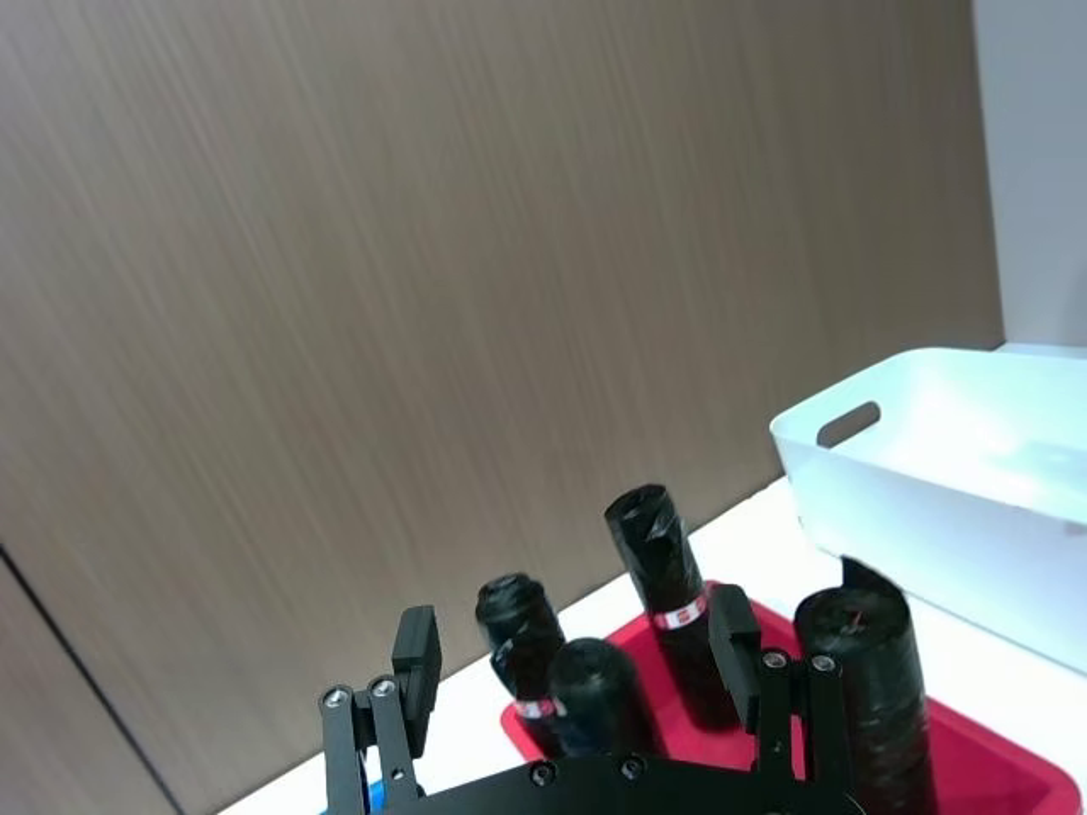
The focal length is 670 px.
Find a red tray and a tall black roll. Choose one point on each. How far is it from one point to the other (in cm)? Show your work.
Red tray: pixel (987, 776), depth ≈ 30.1 cm
Tall black roll: pixel (642, 522), depth ≈ 39.3 cm
Offset across the image ≈ 17.4 cm
Depth offset = 39.3 - 30.1 = 9.2 cm
Straight-line distance = √(offset across the image² + depth offset²) = √(17.4² + 9.2²) = 19.7 cm
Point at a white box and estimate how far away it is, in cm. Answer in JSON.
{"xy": [957, 493], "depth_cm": 40.1}
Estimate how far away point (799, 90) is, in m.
0.639
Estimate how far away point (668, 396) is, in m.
0.627
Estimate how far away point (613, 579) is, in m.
0.631
